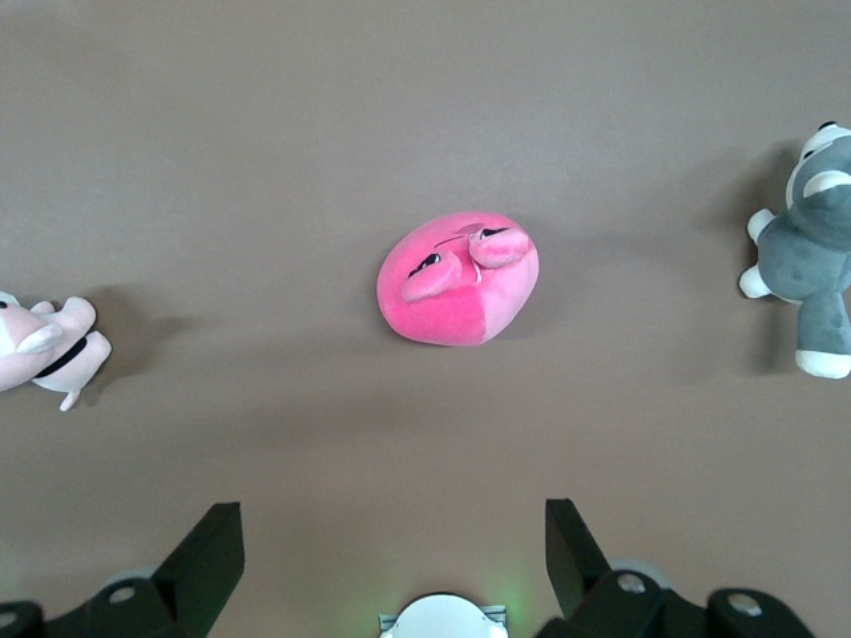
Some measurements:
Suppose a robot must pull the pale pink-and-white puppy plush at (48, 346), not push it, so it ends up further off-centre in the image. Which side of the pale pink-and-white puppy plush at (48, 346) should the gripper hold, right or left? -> left
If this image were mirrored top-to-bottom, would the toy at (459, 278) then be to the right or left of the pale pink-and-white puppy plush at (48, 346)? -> right
